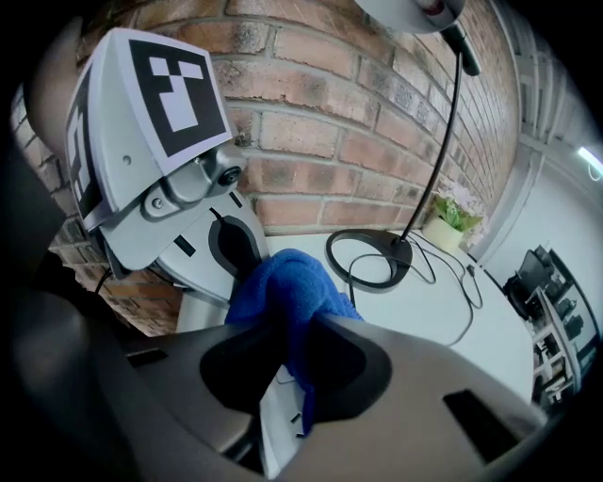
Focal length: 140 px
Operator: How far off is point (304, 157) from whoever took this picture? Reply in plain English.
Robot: The z-distance from the camera to point (304, 157) is 0.187 metres.
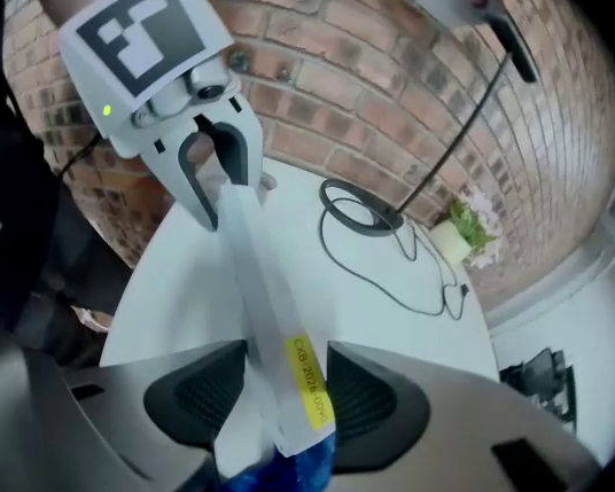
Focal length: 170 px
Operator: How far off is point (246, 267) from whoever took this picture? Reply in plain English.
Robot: The z-distance from the camera to point (246, 267) is 0.113 metres.
